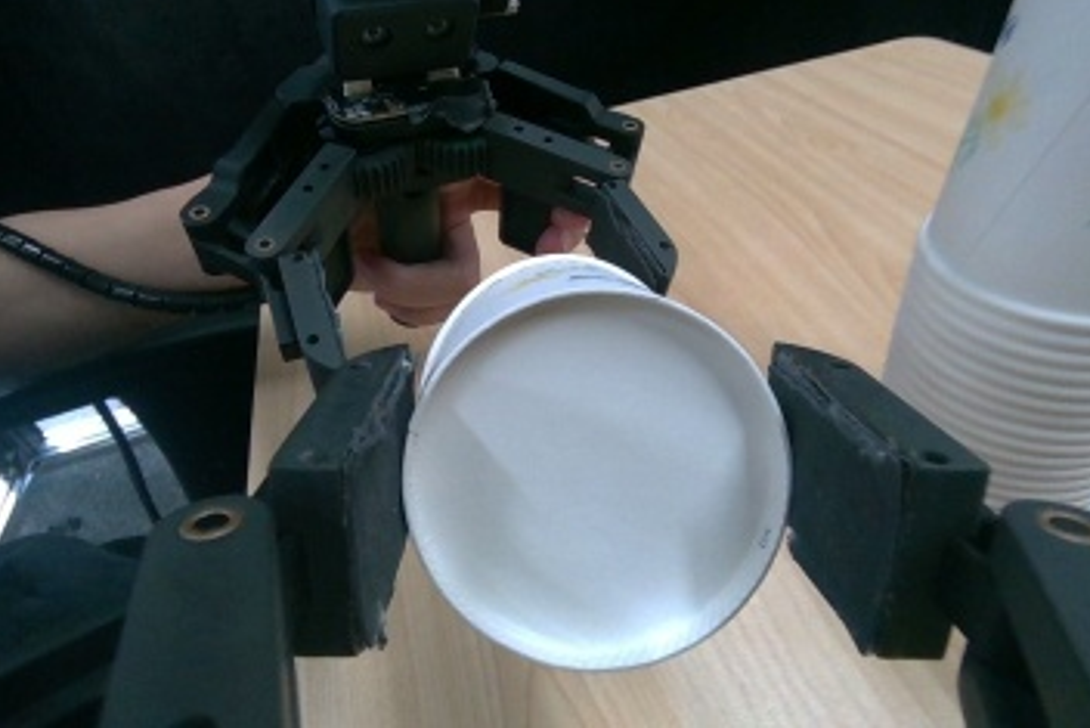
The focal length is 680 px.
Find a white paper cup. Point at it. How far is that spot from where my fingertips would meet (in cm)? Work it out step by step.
Where the fingertips would meet: at (584, 394), depth ≈ 11.2 cm
White paper cup: at (599, 466), depth ≈ 8.9 cm
Ahead = object depth − fingertip depth = 8.9 − 11.2 = -2.3 cm
Right of the fingertips ≈ 0.0 cm
Down from the fingertips ≈ 0.8 cm
Straight-line distance = √(ahead² + right² + down²) = √((-2.3)² + 0.0² + 0.8²) = 2.4 cm
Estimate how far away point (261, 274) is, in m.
0.172
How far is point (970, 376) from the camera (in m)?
0.187
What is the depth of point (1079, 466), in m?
0.191
